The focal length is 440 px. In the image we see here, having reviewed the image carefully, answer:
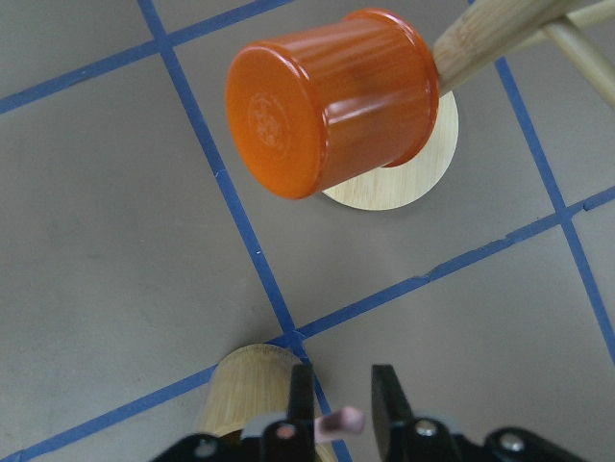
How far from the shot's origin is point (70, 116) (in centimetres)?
32.1

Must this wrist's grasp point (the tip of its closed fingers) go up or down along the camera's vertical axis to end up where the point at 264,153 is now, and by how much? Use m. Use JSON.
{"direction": "up", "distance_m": 0.093}

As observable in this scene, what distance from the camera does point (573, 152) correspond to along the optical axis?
361 millimetres

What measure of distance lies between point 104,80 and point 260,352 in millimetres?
228

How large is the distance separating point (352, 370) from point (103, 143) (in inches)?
9.95

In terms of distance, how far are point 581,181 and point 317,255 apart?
0.738 ft

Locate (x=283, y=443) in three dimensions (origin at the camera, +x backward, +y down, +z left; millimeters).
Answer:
(-108, 52, 7)

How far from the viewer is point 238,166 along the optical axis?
33.5 cm

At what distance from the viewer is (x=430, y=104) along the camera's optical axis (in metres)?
0.198

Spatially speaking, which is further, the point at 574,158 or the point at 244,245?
the point at 574,158

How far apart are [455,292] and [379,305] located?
0.063 m

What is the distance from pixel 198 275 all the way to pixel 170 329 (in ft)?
0.148

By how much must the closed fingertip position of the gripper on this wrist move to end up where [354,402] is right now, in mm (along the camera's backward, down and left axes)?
(-188, 77, -21)

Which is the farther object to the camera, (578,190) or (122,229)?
(578,190)

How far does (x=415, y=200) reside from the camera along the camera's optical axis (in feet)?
1.143

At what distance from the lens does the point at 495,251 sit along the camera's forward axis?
0.356m

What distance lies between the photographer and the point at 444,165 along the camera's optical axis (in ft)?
1.112

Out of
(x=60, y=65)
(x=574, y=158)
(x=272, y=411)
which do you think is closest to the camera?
(x=272, y=411)

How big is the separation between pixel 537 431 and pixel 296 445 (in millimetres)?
338

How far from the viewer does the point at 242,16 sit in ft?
1.091

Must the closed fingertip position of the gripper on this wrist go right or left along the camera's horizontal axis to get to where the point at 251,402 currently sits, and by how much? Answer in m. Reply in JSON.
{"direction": "left", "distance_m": 0.044}

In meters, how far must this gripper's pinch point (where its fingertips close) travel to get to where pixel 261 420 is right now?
0.050

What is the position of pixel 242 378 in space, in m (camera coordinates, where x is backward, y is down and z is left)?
(-0.273, 0.093, 0.043)

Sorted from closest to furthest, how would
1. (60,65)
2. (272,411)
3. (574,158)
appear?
(272,411), (60,65), (574,158)

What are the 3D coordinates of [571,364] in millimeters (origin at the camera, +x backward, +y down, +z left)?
(-365, 112, -213)

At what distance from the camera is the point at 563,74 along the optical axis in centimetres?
35.8
